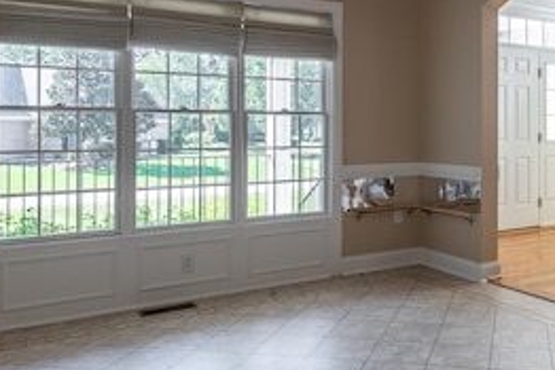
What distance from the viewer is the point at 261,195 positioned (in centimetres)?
513

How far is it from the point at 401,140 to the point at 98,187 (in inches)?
97.9

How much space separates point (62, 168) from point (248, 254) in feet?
4.76

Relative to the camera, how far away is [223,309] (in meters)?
4.63

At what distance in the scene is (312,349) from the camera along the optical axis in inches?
145

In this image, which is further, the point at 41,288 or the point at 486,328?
the point at 41,288

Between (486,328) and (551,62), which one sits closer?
(486,328)

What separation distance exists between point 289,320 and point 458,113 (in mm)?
2236

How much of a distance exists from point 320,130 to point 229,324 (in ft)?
5.94

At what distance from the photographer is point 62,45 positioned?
4.40 m

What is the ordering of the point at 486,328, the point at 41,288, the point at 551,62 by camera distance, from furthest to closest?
the point at 551,62, the point at 41,288, the point at 486,328

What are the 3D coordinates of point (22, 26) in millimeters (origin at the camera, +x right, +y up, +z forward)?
(-1526, 1004, 4277)

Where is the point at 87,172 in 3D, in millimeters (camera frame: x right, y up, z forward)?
(-1210, 105, 4604)

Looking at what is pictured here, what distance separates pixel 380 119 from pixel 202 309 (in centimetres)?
214

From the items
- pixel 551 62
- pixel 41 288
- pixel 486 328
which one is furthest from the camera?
pixel 551 62

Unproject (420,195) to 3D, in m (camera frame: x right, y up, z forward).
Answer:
(1.32, -0.10, 5.65)

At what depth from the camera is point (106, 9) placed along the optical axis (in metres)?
4.46

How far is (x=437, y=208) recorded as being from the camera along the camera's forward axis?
5.38 meters

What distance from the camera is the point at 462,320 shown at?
4.03m

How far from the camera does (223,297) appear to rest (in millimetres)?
4953

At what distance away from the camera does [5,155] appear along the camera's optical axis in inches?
173

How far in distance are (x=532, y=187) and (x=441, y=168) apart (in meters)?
2.34

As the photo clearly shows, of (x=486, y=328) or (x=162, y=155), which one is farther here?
(x=162, y=155)
